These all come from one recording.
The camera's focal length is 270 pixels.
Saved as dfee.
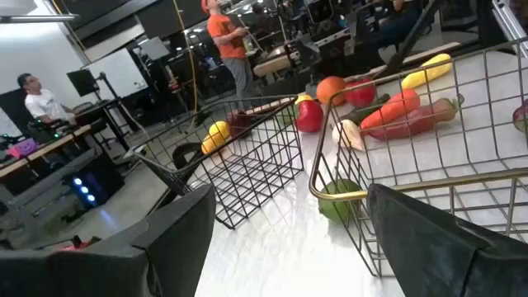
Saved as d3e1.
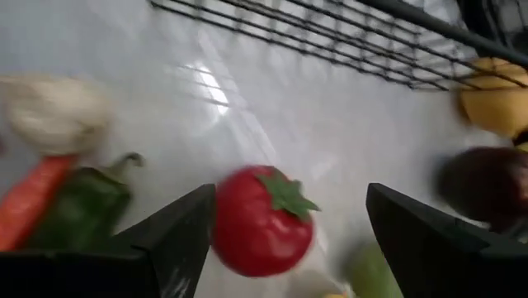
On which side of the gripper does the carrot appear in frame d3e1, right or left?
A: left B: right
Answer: A
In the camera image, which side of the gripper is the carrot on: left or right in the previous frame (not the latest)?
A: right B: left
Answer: A
